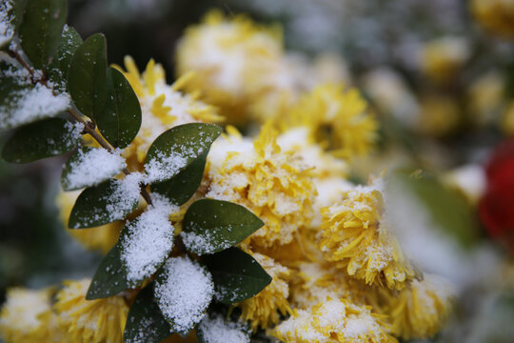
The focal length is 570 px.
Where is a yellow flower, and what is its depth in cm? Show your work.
Position in the image: (263, 184)
Endpoints: (221, 139), (302, 226)
Span in the image = √((302 - 221)² + (226 - 139)²) = 119 px
True span ≈ 3.7 cm
Distance from the camera = focal length × true span / span in the image = 570 × 3.7 / 119 = 17.7 cm
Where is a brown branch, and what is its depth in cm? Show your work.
Position in the image: (78, 118)
Endpoints: (11, 50), (150, 204)
Span in the image = √((150 - 11)² + (204 - 50)²) = 207 px
True span ≈ 5.9 cm
Distance from the camera = focal length × true span / span in the image = 570 × 5.9 / 207 = 16.2 cm
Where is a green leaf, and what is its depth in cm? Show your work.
Position in the image: (89, 76)
Endpoints: (87, 115), (91, 35)
Span in the image = √((91 - 87)² + (115 - 35)²) = 80 px
True span ≈ 2.2 cm
Distance from the camera = focal length × true span / span in the image = 570 × 2.2 / 80 = 15.7 cm
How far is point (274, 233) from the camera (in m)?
0.178
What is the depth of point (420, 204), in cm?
14.4
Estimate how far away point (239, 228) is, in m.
0.165
